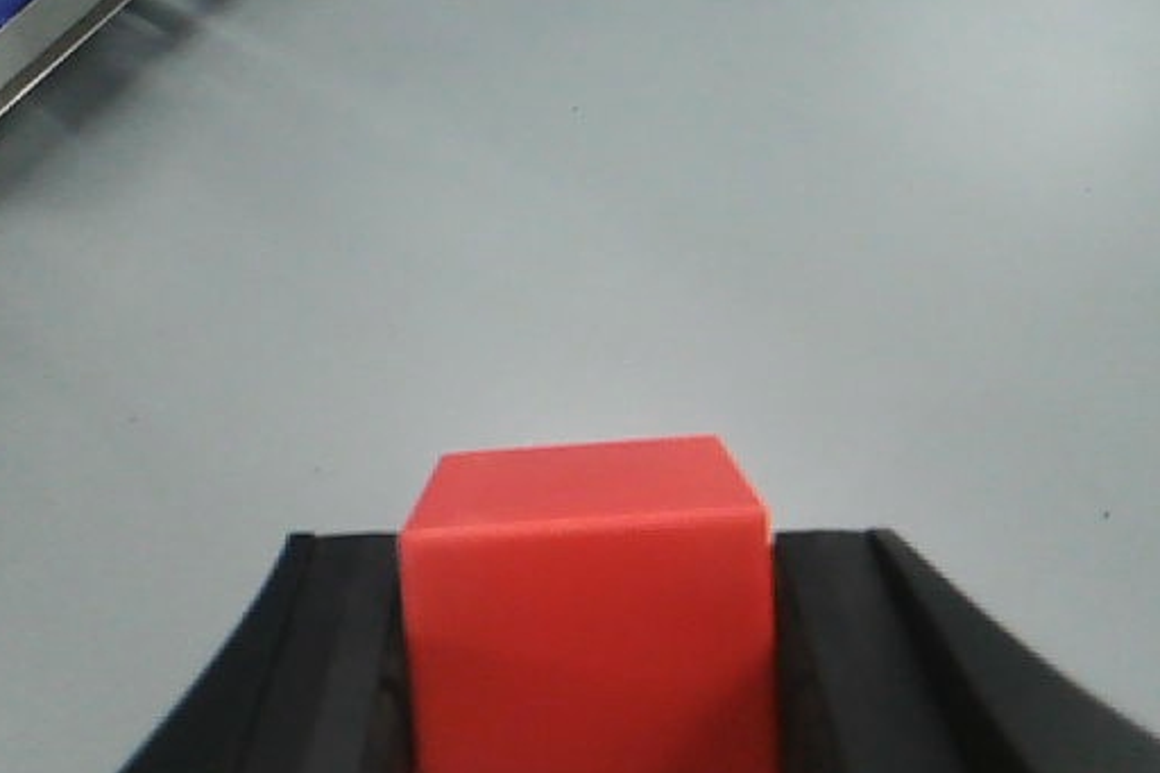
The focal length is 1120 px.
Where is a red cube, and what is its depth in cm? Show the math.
Location: (590, 581)
Endpoints: (410, 670), (774, 644)
Apparent size = √((774 - 410)² + (670 - 644)²) = 365 px
Physical size ≈ 3.3 cm
Depth = focal length · physical size / apparent size = 1120 · 3.3 / 365 = 10.1 cm
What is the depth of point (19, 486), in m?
1.209
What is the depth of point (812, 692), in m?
0.090
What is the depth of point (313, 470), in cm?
121.3
